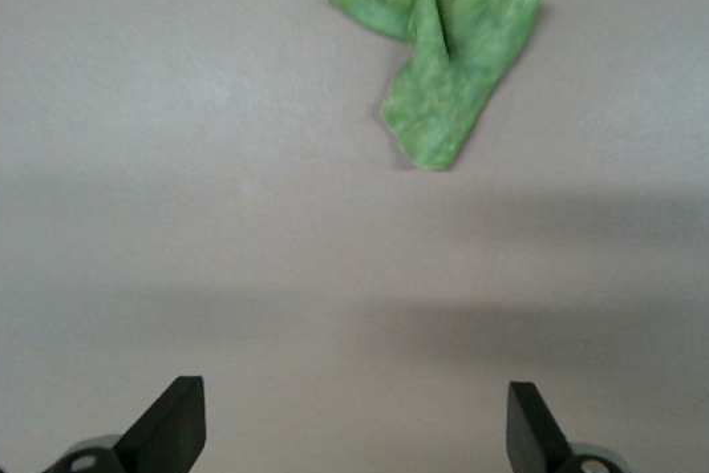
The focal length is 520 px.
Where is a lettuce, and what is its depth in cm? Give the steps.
Pixel: (441, 60)
Opposite edges: (393, 77), (540, 8)
Apparent span = √((540 - 393)² + (77 - 8)²) = 162 px
True span ≈ 8.9 cm
Distance = focal length · true span / apparent span = 520 · 8.9 / 162 = 28.6 cm
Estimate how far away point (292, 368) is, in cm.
32.8
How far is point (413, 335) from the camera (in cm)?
32.2
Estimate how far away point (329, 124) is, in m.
0.310
